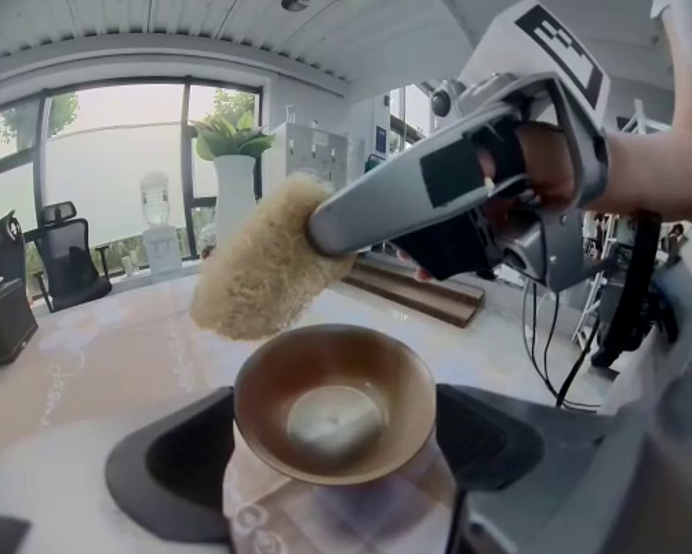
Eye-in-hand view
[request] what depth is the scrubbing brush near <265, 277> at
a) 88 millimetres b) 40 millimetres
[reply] a)
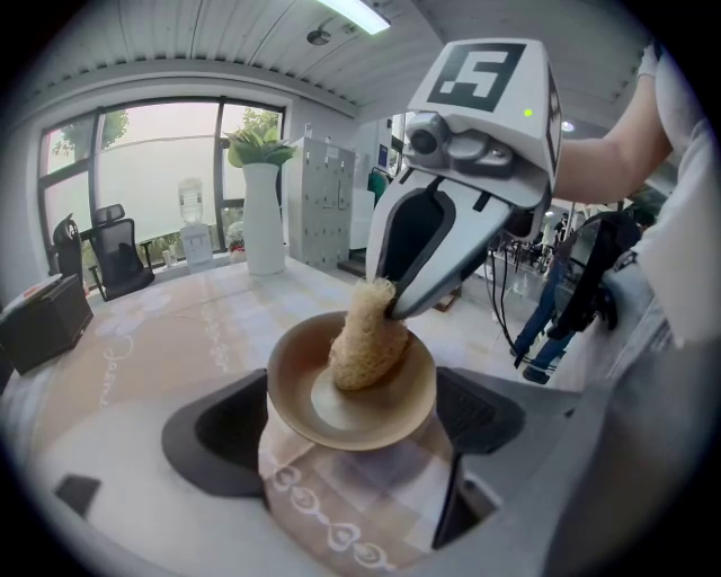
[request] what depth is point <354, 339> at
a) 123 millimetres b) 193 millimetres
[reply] a)
